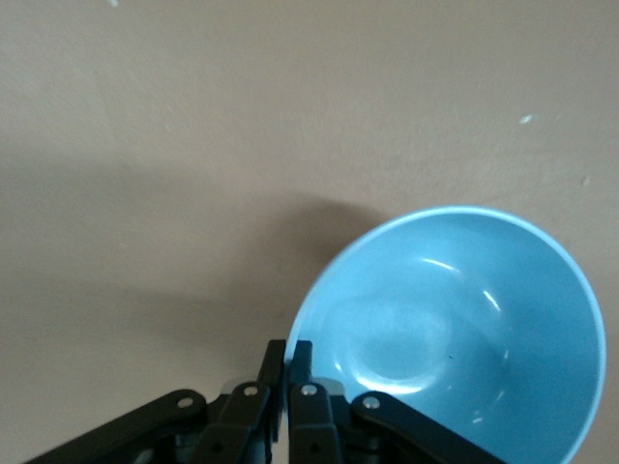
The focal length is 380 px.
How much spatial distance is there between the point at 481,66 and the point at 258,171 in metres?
0.141

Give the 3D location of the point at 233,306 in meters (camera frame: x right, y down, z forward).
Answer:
(-0.046, 0.041, 0.217)

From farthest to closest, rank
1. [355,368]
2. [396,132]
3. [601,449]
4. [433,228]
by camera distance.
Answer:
[601,449], [396,132], [355,368], [433,228]

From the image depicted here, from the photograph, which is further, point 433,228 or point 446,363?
point 446,363

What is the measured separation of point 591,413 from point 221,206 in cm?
19.4

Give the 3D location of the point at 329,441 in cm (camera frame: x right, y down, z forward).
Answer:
(0.4, 4.8, 8.8)

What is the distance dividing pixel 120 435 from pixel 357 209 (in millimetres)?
158

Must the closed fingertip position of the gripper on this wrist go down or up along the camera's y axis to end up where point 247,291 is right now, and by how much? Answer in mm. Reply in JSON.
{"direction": "up", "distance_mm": 30}

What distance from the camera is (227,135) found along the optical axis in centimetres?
20.2

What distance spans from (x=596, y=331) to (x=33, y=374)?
0.282 m

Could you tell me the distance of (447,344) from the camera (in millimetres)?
190

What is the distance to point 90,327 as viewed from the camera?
0.685 feet

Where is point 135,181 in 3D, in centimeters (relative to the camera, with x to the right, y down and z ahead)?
(-9.4, -2.9, 20.0)

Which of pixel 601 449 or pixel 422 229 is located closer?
pixel 422 229

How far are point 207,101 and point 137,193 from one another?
62mm

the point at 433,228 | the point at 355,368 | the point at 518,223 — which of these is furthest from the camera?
the point at 355,368

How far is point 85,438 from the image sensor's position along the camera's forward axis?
9.5cm

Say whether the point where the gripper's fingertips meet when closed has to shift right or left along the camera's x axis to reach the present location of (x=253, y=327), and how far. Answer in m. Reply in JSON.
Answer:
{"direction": "left", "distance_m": 0.024}

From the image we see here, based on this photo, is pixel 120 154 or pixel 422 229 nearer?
pixel 422 229

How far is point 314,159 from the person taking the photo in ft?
0.688

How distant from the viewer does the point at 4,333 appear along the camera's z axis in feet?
0.668

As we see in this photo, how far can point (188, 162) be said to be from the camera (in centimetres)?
20.1

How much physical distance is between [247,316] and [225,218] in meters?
0.058

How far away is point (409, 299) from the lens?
18.7 cm

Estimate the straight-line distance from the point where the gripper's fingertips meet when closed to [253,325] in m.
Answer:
0.062

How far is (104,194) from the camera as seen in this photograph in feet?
0.652

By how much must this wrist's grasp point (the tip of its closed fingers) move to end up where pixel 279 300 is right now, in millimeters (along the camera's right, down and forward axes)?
(-9, -25, 56)
